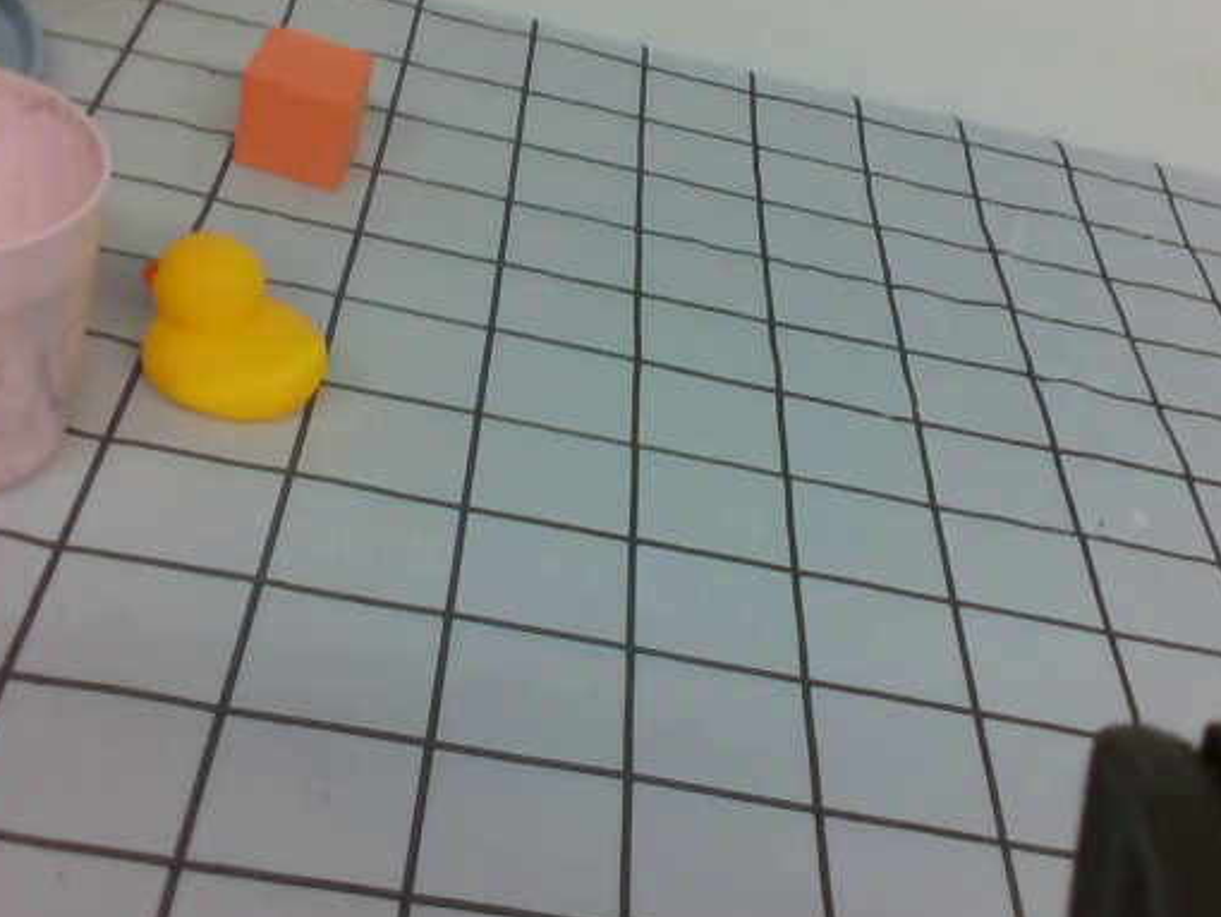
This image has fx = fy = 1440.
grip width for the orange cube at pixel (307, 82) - 3.4 cm
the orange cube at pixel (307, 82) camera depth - 41.5 cm
